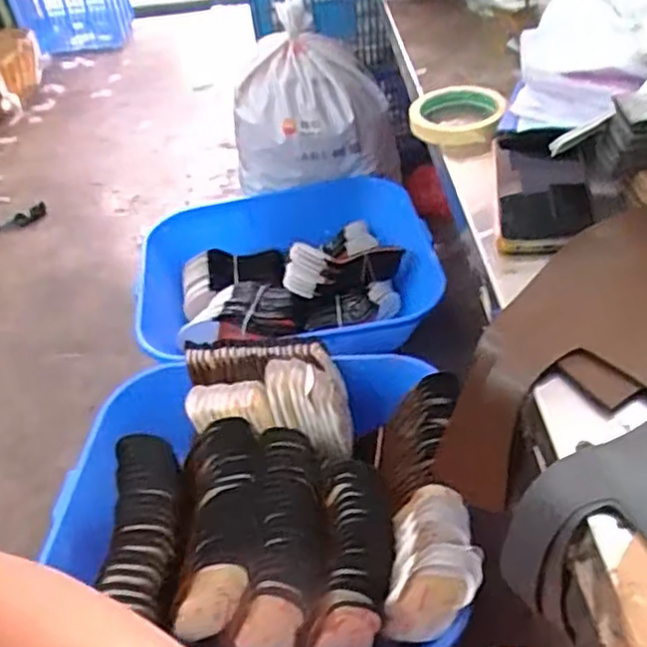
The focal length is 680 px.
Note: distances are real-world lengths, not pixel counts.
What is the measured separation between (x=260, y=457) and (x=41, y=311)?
100.8cm

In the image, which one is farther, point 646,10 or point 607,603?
point 646,10

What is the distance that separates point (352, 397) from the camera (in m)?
1.249

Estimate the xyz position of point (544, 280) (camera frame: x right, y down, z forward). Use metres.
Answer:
(0.154, -0.030, 0.466)

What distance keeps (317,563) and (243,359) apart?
39.4 centimetres

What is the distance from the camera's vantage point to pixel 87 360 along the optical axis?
5.125 ft

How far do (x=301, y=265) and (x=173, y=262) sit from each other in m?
0.346

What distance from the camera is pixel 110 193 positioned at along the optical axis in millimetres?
2092

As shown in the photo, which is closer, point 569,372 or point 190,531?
point 569,372

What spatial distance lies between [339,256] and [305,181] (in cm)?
25.4

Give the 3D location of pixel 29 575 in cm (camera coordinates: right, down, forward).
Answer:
(-11.6, 10.0, 28.3)

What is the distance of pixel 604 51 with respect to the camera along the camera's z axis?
0.645m

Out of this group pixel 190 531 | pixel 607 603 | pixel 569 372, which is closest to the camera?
pixel 607 603

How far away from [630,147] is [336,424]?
66.9 cm

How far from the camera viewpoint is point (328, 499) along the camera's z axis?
0.902m

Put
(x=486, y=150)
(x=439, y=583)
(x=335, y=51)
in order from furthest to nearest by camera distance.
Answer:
(x=335, y=51)
(x=439, y=583)
(x=486, y=150)

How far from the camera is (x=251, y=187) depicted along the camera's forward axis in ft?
5.454

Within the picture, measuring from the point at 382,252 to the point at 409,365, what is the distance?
0.313 metres

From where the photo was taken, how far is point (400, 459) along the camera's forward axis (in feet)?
3.208

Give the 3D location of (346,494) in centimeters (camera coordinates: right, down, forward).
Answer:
(3.1, 22.0, 89.4)

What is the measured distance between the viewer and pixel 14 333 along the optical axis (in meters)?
1.699

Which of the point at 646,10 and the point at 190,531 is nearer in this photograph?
the point at 646,10

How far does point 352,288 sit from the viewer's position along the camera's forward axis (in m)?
1.459
